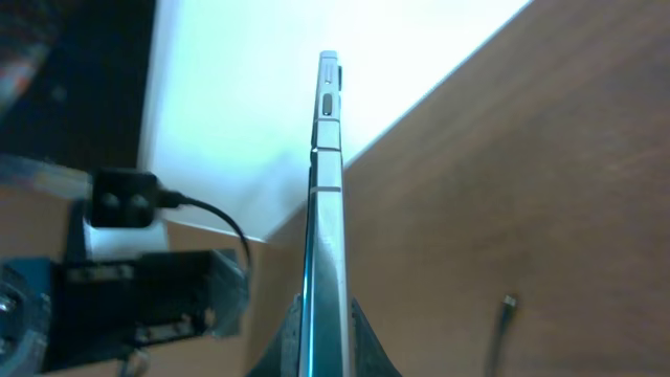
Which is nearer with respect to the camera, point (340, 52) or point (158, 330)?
point (158, 330)

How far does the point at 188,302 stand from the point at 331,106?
219mm

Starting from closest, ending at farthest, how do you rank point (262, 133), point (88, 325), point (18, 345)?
point (18, 345)
point (88, 325)
point (262, 133)

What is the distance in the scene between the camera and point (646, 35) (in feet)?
0.926

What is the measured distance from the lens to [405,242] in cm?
47.7

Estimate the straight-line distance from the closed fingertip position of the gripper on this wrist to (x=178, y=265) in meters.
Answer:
0.204

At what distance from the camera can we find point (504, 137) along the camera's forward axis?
380 millimetres

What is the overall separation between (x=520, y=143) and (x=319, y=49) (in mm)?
291

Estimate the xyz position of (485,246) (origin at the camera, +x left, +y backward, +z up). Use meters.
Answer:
(-0.162, -0.358, -0.063)

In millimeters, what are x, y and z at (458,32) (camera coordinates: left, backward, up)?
(-165, -444, 203)

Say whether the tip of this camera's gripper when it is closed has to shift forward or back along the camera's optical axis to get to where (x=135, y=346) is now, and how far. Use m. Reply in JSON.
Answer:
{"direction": "forward", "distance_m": 0.136}

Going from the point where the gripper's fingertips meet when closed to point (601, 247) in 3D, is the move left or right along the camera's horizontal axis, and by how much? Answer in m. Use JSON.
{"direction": "right", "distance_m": 0.210}

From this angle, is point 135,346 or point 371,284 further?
point 371,284

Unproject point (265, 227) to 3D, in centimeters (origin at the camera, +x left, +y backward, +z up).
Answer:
(20.3, -103.6, -12.3)

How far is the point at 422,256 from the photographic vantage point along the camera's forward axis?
0.438 meters

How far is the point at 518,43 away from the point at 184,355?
37.51 inches

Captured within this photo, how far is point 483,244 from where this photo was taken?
1.184 ft

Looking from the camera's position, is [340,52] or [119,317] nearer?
[119,317]

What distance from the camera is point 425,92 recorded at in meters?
0.537

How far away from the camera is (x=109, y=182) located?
24.1 centimetres

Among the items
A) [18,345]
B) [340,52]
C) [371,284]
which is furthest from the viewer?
[371,284]

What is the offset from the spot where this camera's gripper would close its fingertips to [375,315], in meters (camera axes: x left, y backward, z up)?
(-0.062, -0.390, -0.149)

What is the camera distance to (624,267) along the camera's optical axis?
24.5 cm

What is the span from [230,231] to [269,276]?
19.1 centimetres

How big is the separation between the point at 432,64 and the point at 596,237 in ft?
1.038

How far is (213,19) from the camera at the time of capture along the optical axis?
17.92 inches

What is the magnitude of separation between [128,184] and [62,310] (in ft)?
0.296
